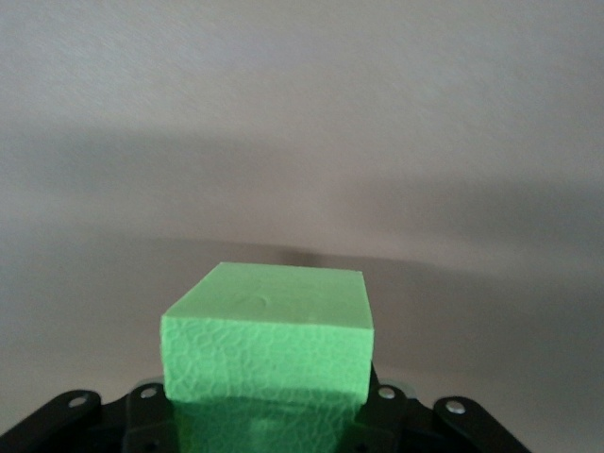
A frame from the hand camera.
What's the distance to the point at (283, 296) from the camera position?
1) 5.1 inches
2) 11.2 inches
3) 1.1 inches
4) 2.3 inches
1) 5.1 inches
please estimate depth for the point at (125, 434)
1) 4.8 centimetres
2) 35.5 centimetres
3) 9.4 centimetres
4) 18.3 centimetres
3) 9.4 centimetres
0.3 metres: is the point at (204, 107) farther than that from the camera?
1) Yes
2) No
2) No
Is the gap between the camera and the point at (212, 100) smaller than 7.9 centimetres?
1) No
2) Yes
1) No
